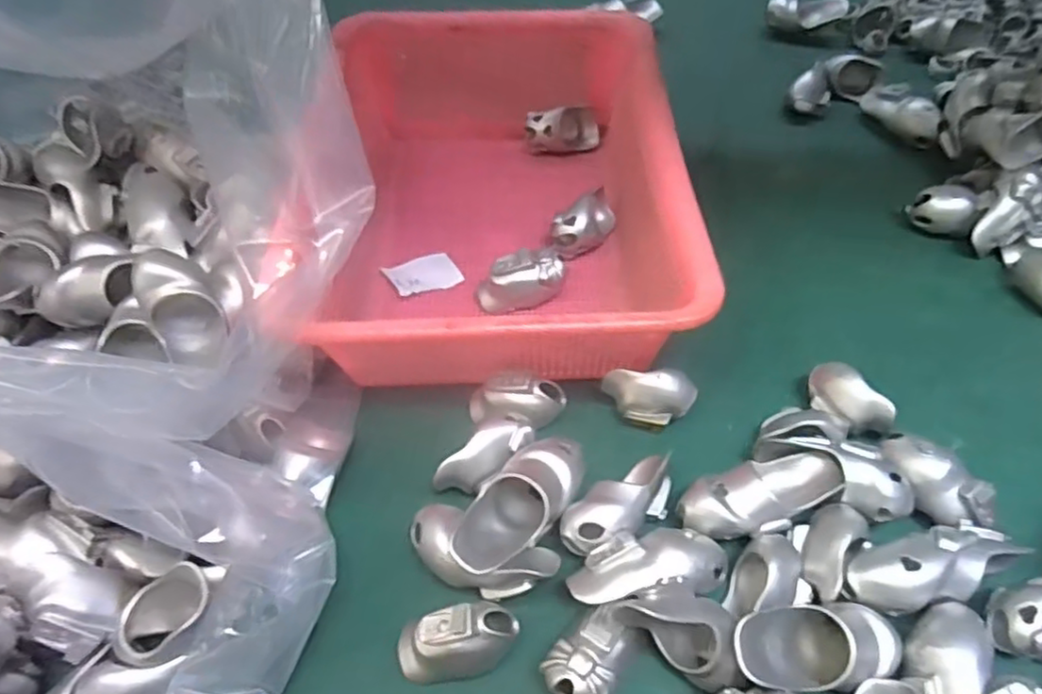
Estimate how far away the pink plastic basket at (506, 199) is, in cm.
49.5
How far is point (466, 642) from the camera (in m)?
0.315
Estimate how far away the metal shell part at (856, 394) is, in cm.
42.5
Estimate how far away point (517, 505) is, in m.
0.354
